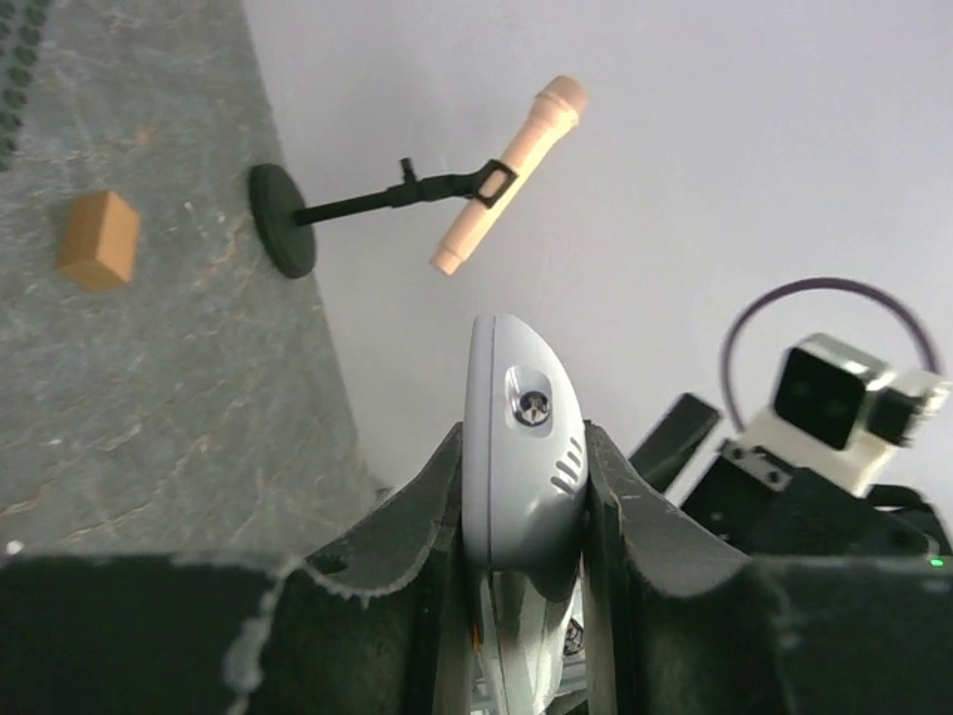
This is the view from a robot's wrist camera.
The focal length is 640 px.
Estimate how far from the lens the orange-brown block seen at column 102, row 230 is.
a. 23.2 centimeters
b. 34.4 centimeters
b. 34.4 centimeters
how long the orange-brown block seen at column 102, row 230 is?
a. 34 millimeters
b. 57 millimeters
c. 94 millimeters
b. 57 millimeters
